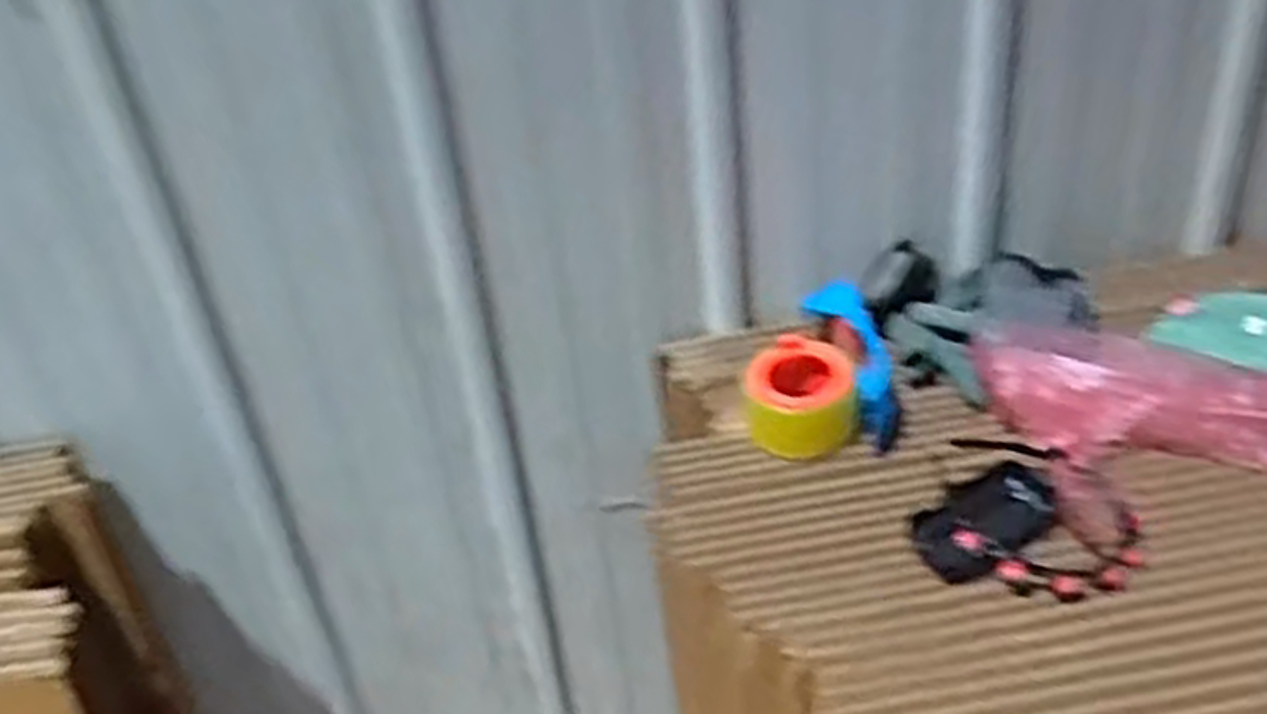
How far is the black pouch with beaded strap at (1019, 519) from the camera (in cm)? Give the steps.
Edges: (907, 520), (1141, 557)
True size ~ 17.4 cm
Size in the image = sqrt((1141 - 907)**2 + (557 - 520)**2) = 237 px
Focal length ~ 1200 px
Distance = focal length * true size / size in the image = 1200 * 17.4 / 237 = 88.1 cm
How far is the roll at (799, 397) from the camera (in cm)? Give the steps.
Edges: (799, 334), (799, 460)
True size ~ 10.7 cm
Size in the image = 460 - 334 = 126 px
Distance = focal length * true size / size in the image = 1200 * 10.7 / 126 = 101.9 cm
